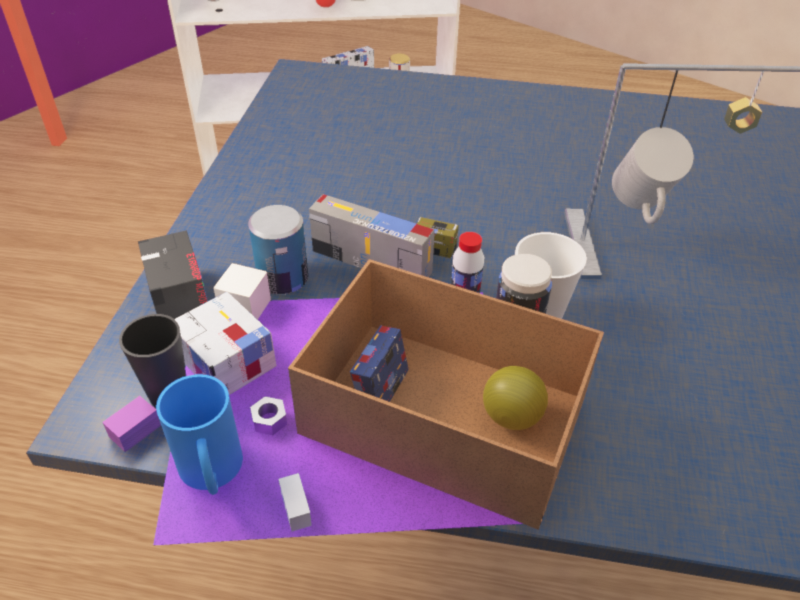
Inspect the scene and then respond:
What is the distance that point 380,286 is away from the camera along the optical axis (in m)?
0.95

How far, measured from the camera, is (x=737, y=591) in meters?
1.55

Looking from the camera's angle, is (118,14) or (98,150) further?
(118,14)

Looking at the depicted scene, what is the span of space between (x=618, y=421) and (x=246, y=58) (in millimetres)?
2831

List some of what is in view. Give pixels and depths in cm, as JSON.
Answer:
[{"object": "box", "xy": [369, 236], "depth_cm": 105.2}]

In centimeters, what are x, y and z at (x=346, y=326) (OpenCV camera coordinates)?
(-6.7, 3.3, 92.1)

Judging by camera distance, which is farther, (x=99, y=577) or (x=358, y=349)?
(x=99, y=577)

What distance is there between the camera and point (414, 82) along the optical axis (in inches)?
59.95

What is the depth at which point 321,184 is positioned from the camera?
49.54 inches

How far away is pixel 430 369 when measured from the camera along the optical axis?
0.96 m

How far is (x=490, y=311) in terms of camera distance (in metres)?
0.90

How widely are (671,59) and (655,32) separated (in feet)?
0.45

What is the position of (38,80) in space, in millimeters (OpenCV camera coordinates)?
(-1256, -763, 2569)

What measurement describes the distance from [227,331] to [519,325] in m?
0.36

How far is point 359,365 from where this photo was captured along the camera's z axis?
869 mm

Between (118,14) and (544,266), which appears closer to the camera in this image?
(544,266)

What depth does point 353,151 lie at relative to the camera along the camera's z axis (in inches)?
52.49

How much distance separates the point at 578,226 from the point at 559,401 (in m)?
0.35
